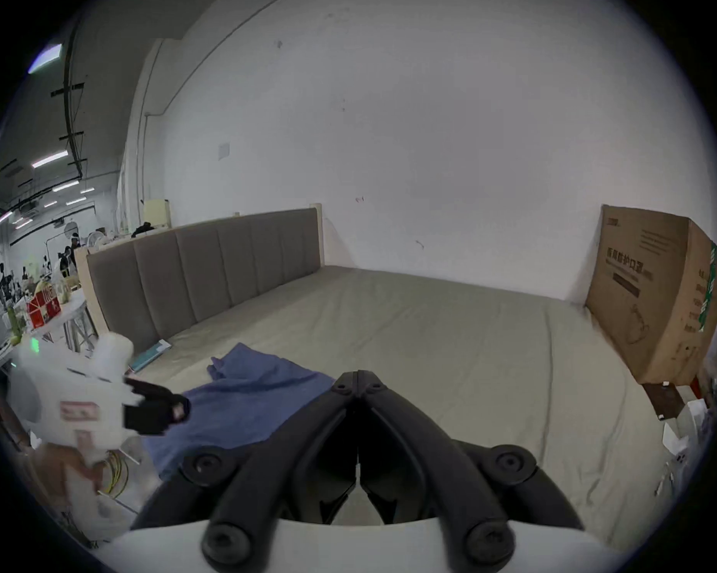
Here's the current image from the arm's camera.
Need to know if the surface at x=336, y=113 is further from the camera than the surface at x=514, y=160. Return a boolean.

True

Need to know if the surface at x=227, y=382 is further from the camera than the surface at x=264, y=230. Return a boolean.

False

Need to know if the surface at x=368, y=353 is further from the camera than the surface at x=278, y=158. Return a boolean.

False

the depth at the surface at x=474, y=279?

970 millimeters

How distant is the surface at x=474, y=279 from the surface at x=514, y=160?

596 millimeters

